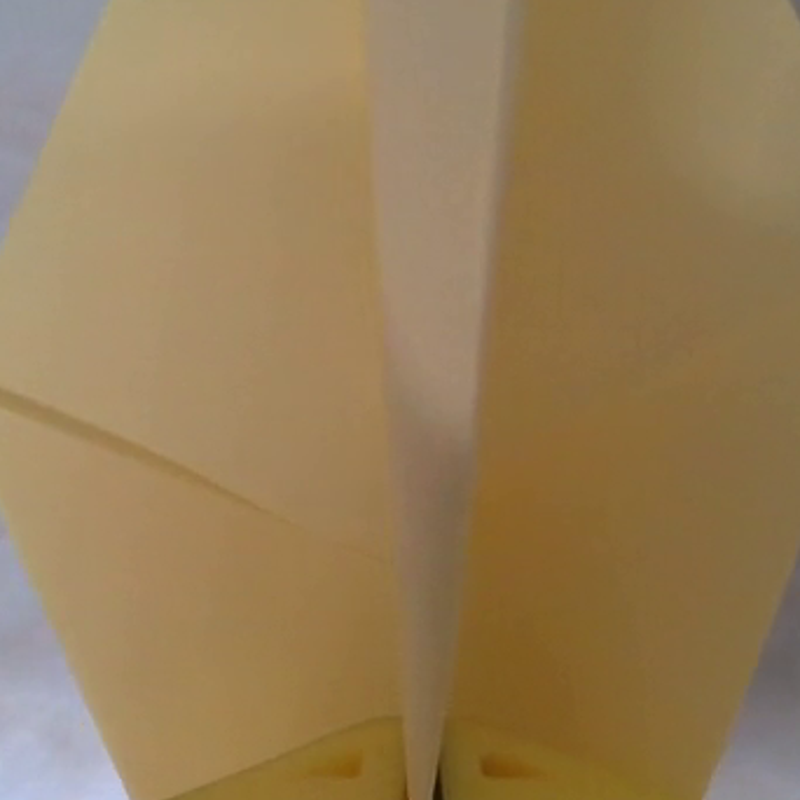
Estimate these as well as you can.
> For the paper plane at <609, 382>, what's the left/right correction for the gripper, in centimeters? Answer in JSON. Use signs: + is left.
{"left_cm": -2.1}
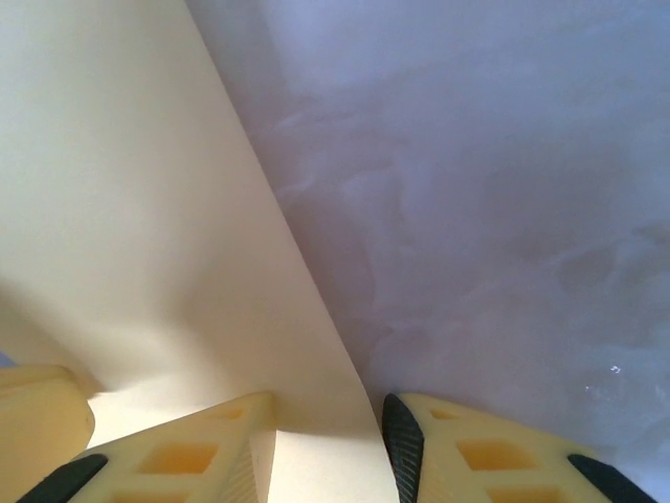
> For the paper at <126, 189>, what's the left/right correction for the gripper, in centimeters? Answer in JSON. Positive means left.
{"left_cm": 4.8}
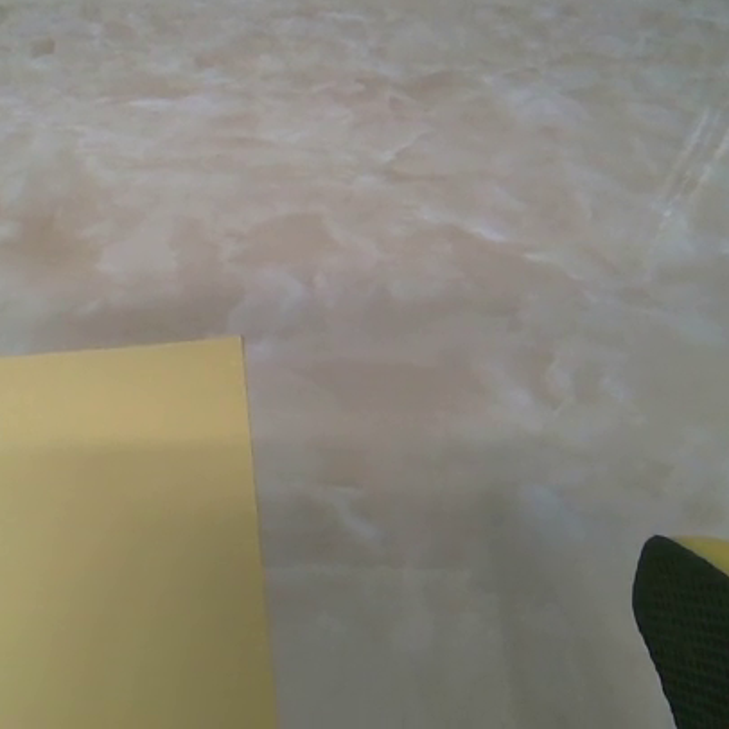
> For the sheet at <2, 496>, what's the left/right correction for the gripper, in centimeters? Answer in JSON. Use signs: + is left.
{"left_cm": 7.9}
